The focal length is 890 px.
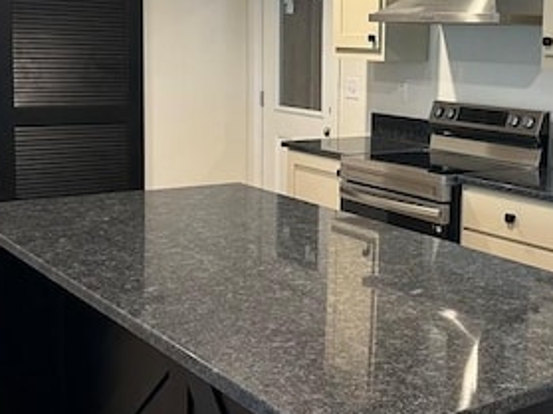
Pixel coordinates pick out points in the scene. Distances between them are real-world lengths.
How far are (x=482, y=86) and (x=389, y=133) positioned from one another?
0.73 meters

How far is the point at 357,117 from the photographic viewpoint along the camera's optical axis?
5.04 metres

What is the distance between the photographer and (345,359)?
1.50m

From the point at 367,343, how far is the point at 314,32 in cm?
404

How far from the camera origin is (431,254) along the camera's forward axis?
2.23 meters

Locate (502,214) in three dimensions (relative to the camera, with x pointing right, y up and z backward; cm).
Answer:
(86, -3, -333)

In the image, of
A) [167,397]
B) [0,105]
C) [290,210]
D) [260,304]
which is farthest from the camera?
[0,105]

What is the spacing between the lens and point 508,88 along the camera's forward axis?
406 cm

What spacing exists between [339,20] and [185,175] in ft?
5.98

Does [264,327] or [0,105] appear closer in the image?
[264,327]

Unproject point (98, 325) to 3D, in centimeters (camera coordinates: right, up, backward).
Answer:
(-49, -33, -261)

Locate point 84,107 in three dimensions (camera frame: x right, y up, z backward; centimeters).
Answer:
(-113, 60, -547)

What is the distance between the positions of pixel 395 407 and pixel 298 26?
4468 mm

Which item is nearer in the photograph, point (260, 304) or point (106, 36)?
point (260, 304)

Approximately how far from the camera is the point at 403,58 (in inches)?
174

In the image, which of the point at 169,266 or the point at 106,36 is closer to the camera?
the point at 169,266

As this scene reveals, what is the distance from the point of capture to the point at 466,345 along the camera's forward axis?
156cm

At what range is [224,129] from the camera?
605 cm

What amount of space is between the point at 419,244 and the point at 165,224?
28.1 inches

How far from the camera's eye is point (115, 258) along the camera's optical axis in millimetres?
2168

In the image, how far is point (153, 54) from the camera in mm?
5679

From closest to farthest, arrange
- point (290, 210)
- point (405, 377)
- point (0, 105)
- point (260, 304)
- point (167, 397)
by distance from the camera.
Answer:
point (405, 377) → point (260, 304) → point (167, 397) → point (290, 210) → point (0, 105)

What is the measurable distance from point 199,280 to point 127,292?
166mm
